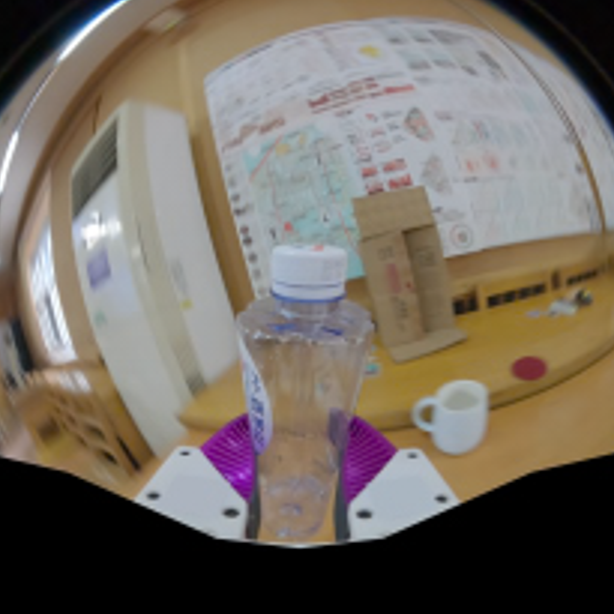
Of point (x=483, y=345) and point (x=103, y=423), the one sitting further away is point (x=103, y=423).
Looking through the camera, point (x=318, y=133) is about 30.9 in away.
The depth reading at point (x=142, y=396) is 32.0 in.
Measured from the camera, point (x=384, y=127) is 28.0 in away.
